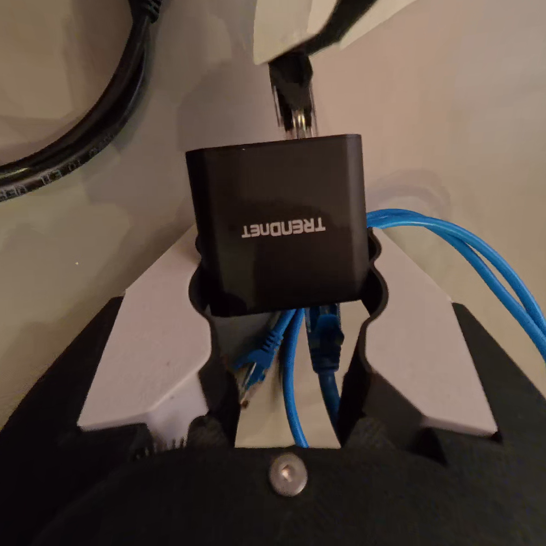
Q: Check if pixel (485, 382) is closer to camera than pixel (86, 73).
A: Yes.
Q: Does pixel (400, 433) lie farther from the camera than pixel (505, 162)?
A: No.
Q: closest to cam between pixel (251, 319) and pixel (134, 196)?
A: Pixel (134, 196).
Q: What is the Euclidean distance between pixel (134, 196) and pixel (251, 319)? No need to be exact.
A: Around 3 in.
Q: Report the depth value at pixel (483, 275). No need to be exact.
A: Around 7 in.
Q: What is the distance between pixel (483, 275) and pixel (86, 73), measured point to point? No need to be exact.
A: Around 8 in.
